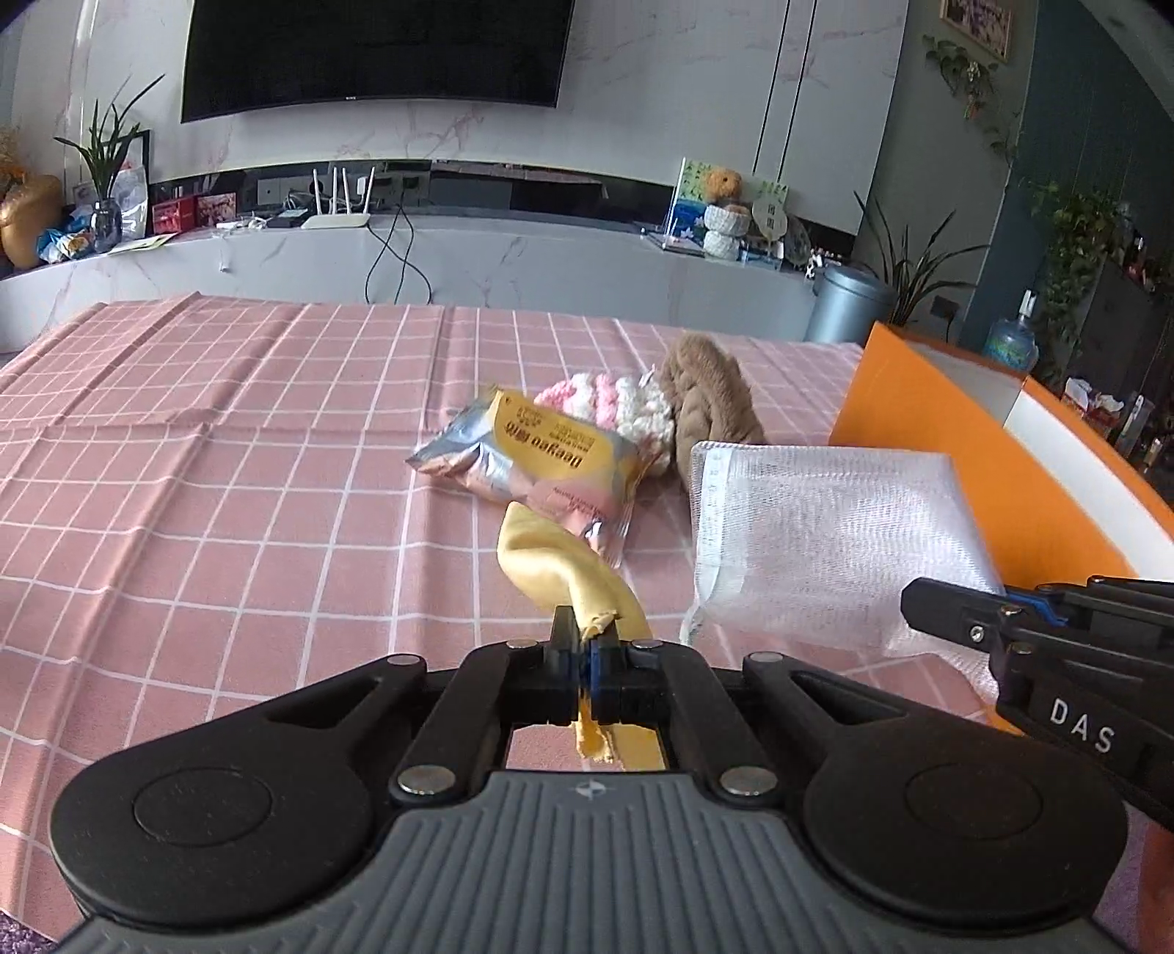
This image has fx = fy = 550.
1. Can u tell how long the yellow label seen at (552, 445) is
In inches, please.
around 2.6 inches
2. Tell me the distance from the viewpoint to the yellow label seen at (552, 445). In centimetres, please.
The camera is 29.9 centimetres from the yellow label seen at (552, 445).
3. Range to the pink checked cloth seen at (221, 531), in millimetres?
250 millimetres from the camera.
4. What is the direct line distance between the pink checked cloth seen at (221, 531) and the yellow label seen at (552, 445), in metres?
Around 0.193 metres.
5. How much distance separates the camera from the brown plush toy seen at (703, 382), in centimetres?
I'd estimate 28.2 centimetres.
